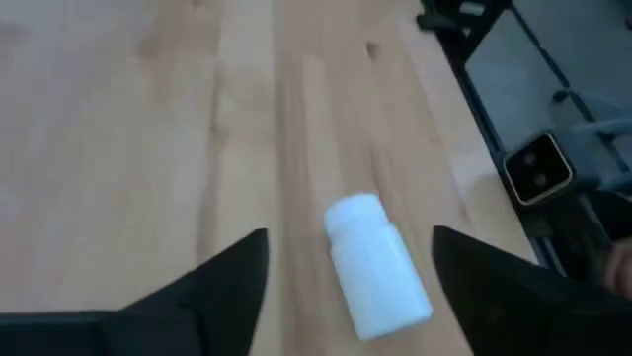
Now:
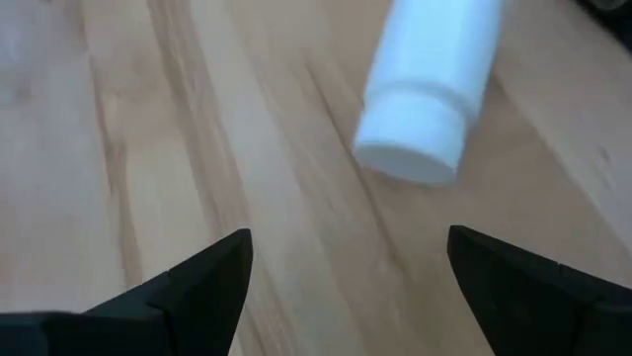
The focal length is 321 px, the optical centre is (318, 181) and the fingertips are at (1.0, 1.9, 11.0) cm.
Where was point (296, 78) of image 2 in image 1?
[362, 154]
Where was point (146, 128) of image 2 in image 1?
[249, 133]
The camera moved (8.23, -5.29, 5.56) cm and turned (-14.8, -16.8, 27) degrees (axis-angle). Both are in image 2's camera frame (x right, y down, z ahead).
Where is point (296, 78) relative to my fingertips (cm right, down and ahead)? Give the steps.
Same point in image 1: (362, 154)
Lens distortion: small
With the camera's turn undone = (362, 154) rotated by (14.8, 16.8, -27) degrees = (427, 19)
Shift in x = 427 - 296 = 131 px
Pixels from centre = 427 - 318 = 109 px
Depth = (focal length · move right - pixels from centre · move ahead) / shift = (321 · 8.23 - 109 · 5.56) / 131 = (2641.83 - 606.04) / 131 = 2035.79 / 131 = 15.5 cm
Right of the camera = (x - centre x) · depth / focal length = (296 - 318) · 15.5 / 321 = -1.1 cm
Down from the camera = (y - centre y) · depth / focal length = (78 - 181) · 15.5 / 321 = -5.0 cm
From the fingertips = (right, down, depth) - fingertips = (-1.1, -5.0, 15.5) - (1.0, 1.9, 11.0) = (-2.1, -6.9, 4.5) cm
Would the fingertips close on that exact spot? no
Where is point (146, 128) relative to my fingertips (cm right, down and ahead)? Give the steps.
Same point in image 1: (249, 133)
Lens distortion: small
With the camera's turn undone = (249, 133) rotated by (14.8, 16.8, -27) degrees = (305, 65)
Shift in x = 305 - 146 = 159 px
Pixels from centre = 305 - 318 = -13 px
Depth = (focal length · move right - pixels from centre · move ahead) / shift = (321 · 8.23 - (-13) · 5.56) / 159 = (2641.83 - (-72.28)) / 159 = 2714.11 / 159 = 17.1 cm
Right of the camera = (x - centre x) · depth / focal length = (146 - 318) · 17.1 / 321 = -9.2 cm
Down from the camera = (y - centre y) · depth / focal length = (128 - 181) · 17.1 / 321 = -2.8 cm
From the fingertips = (right, down, depth) - fingertips = (-9.2, -2.8, 17.1) - (1.0, 1.9, 11.0) = (-10.2, -4.7, 6.1) cm
Would the fingertips close on that exact spot? no
